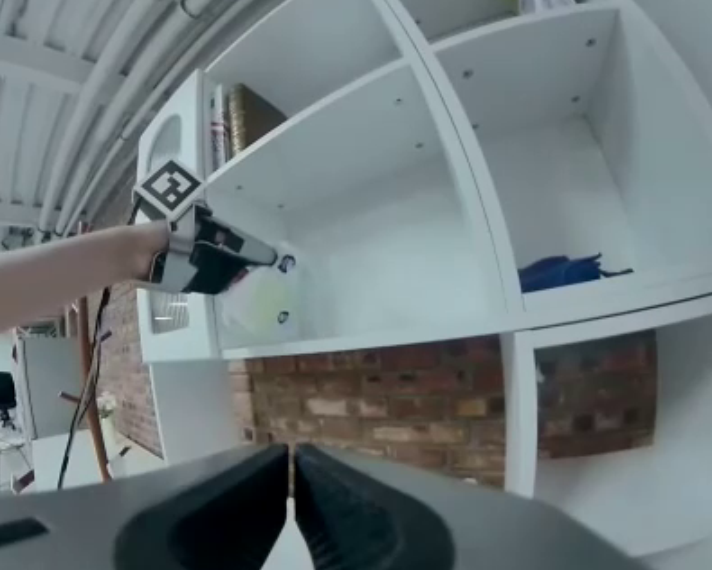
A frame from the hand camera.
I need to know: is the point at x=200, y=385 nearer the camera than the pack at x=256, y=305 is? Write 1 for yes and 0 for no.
0
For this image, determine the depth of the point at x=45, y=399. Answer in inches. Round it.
approx. 45in
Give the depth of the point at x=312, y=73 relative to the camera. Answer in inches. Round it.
approx. 23in
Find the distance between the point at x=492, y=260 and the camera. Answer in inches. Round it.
approx. 10in
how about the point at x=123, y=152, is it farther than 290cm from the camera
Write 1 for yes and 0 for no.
0
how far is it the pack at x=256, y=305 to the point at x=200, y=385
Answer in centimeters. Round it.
approx. 44cm
